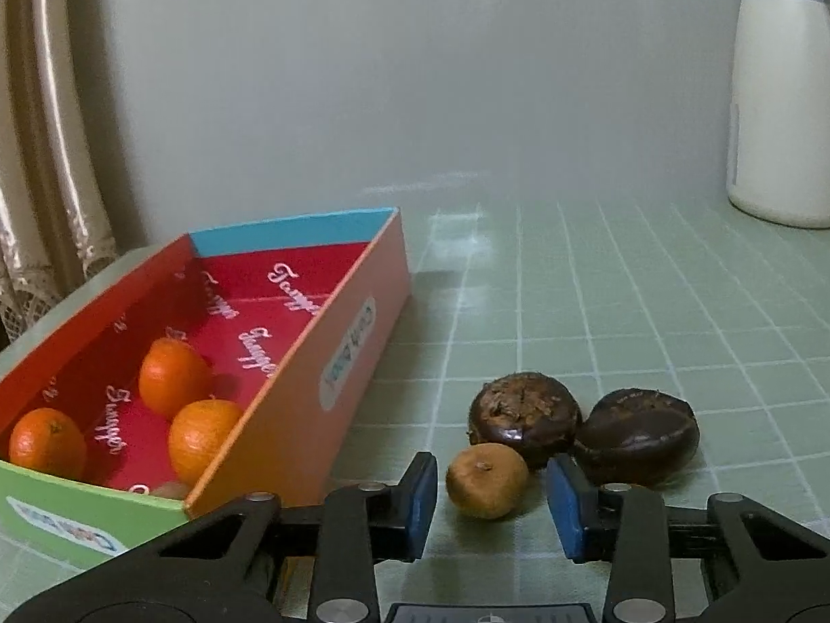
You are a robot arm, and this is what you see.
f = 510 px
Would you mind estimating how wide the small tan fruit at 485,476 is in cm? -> Somewhere near 2.6cm.
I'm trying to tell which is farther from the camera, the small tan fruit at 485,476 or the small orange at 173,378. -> That's the small orange.
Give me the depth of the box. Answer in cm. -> It's about 31.5cm away.
